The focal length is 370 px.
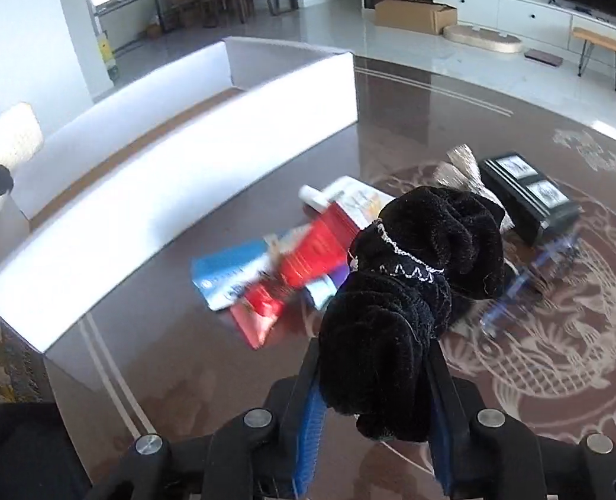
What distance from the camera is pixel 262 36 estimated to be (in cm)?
300.6

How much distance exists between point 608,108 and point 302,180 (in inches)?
80.05

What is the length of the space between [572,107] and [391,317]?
2.035 meters

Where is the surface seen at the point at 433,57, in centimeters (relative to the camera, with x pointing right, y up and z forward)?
(76.9, 127.3, 203.6)

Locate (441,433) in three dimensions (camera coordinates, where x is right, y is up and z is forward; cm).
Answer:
(2.9, -4.2, 7.1)

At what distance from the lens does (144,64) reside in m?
3.258

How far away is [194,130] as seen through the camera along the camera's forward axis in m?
0.328

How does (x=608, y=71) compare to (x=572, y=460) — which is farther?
(x=608, y=71)

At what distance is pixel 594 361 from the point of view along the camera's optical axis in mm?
193

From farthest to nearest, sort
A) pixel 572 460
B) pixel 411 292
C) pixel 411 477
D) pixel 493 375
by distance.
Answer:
pixel 493 375
pixel 411 477
pixel 411 292
pixel 572 460

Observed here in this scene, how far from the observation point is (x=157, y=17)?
422.2 centimetres

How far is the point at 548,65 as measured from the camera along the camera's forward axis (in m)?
1.828

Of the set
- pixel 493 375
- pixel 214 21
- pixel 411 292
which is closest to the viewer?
pixel 411 292

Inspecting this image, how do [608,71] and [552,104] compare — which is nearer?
[552,104]

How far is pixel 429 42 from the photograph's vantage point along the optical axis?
2261 mm

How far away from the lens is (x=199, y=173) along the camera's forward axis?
1.165ft

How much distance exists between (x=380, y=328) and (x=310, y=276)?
0.148 metres

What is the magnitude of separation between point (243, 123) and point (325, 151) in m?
0.110

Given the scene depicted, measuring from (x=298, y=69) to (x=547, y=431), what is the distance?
0.411 meters

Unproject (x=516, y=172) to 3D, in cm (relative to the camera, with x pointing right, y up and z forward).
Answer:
(19.1, 7.4, 29.3)

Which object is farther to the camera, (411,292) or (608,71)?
(608,71)

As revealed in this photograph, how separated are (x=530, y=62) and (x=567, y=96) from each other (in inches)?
22.86

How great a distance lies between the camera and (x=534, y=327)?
0.224 meters
